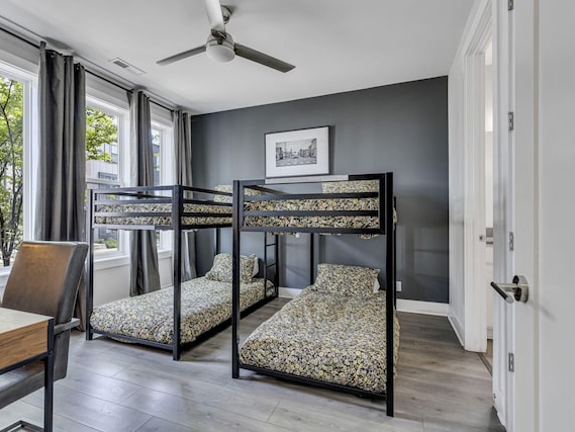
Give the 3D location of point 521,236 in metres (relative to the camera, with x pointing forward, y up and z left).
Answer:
(0.77, -0.05, -0.61)

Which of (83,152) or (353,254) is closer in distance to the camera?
(83,152)

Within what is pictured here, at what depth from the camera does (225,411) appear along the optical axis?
5.39ft

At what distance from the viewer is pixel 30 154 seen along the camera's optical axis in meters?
2.59

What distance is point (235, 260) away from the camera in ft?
6.76

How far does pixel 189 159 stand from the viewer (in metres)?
4.28

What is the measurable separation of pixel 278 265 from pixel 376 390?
233 centimetres

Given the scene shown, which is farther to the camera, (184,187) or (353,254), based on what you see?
(353,254)

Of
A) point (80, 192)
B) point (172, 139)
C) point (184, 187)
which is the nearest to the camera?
point (184, 187)

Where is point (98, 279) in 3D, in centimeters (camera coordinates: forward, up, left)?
(311, -69, 206)

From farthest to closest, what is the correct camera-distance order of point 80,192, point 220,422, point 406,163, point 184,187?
point 406,163
point 80,192
point 184,187
point 220,422

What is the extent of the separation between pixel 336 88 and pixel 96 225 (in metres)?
2.99

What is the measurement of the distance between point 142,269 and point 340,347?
263 cm

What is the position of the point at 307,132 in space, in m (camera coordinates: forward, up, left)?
(3.76, 1.09, -0.26)

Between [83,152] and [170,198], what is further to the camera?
[83,152]

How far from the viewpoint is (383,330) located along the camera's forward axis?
214 centimetres

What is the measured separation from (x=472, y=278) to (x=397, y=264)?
3.39 ft

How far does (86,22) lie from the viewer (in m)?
2.28

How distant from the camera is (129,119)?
11.3 ft

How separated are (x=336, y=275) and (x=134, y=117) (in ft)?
9.86

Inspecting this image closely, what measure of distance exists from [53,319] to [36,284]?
579mm

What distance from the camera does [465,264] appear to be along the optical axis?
2.45 metres

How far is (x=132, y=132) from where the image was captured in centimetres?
339
